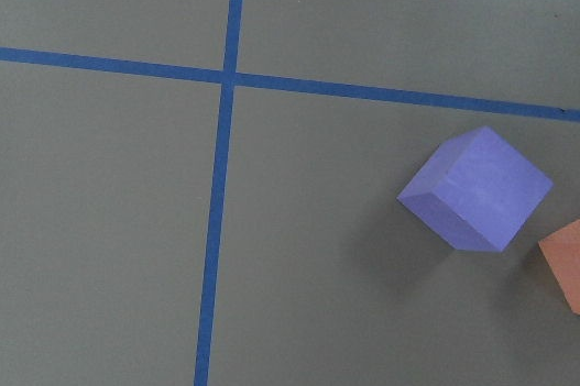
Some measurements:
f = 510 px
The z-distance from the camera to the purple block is 33.2 cm.
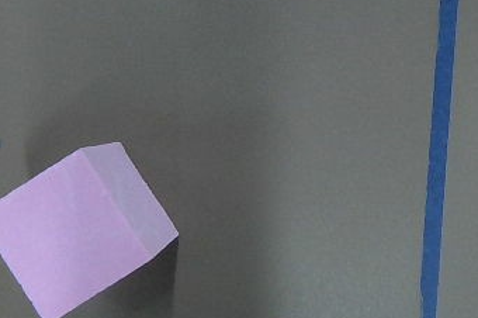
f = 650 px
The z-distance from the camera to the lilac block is 30.7 cm.
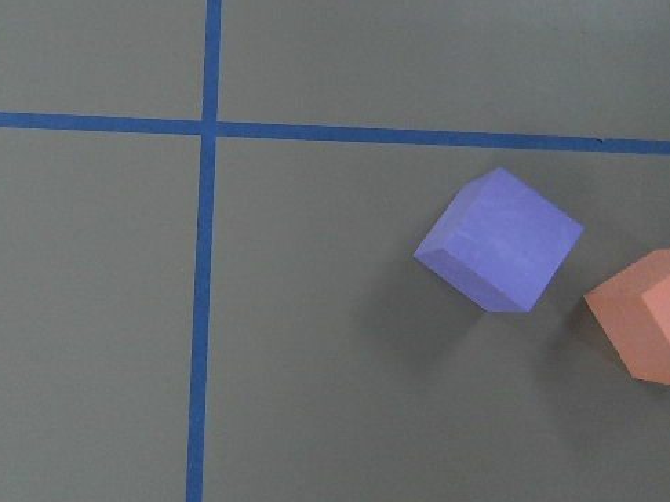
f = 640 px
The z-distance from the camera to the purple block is 36.0 cm.
